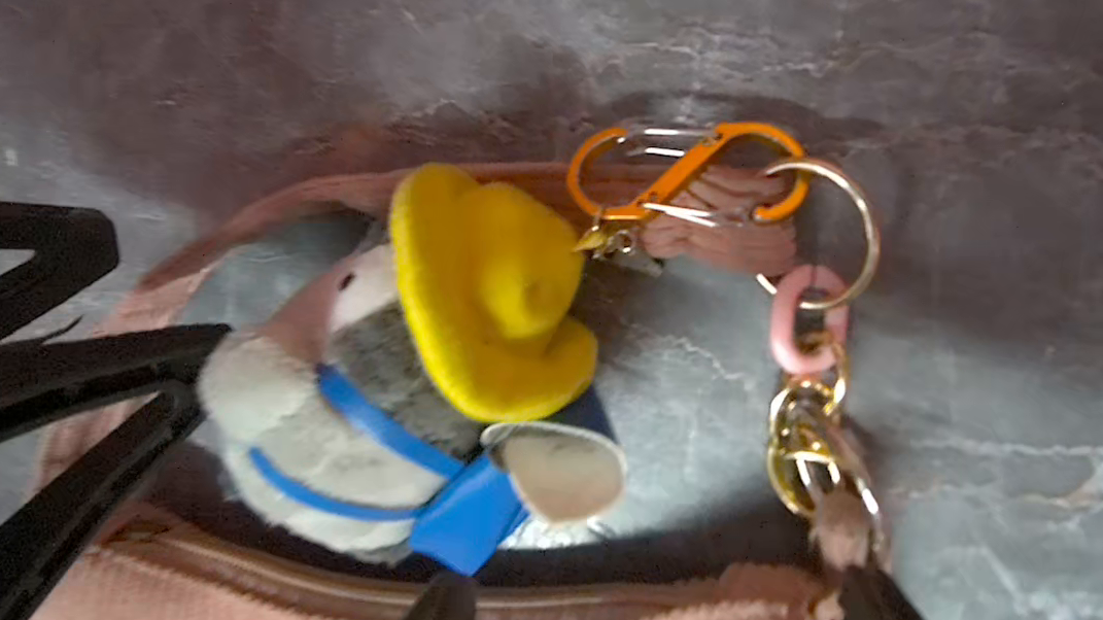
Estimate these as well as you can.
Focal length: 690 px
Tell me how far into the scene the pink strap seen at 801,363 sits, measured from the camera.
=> roughly 15 centimetres
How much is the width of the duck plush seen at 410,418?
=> roughly 7 centimetres
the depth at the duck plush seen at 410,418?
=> roughly 13 centimetres
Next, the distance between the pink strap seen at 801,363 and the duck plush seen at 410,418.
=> roughly 8 centimetres
